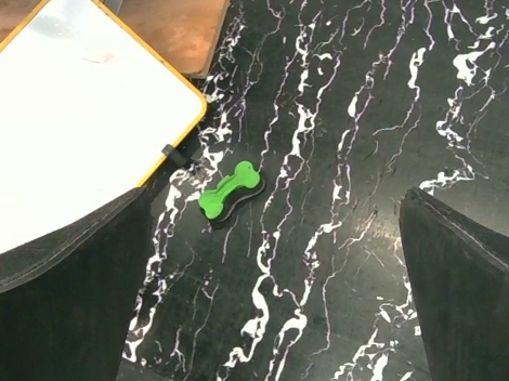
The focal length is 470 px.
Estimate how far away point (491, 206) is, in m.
0.456
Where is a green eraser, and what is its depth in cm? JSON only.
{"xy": [240, 184], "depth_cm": 51.9}
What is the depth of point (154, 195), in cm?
57.3
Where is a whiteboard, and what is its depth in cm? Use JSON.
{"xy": [52, 129], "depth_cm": 51.6}
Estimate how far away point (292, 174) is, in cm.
53.0
